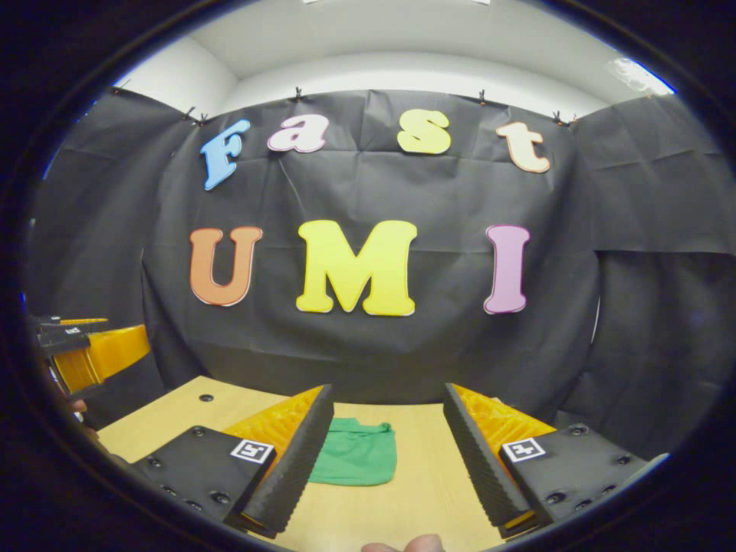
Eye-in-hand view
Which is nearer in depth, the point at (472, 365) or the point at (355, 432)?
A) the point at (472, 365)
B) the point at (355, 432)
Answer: B
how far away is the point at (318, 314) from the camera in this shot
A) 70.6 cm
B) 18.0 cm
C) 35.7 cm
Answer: A
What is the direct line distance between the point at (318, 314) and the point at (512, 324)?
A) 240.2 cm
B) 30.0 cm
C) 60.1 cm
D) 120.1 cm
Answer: C
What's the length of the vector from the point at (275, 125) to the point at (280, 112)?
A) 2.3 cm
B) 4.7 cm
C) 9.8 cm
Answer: C
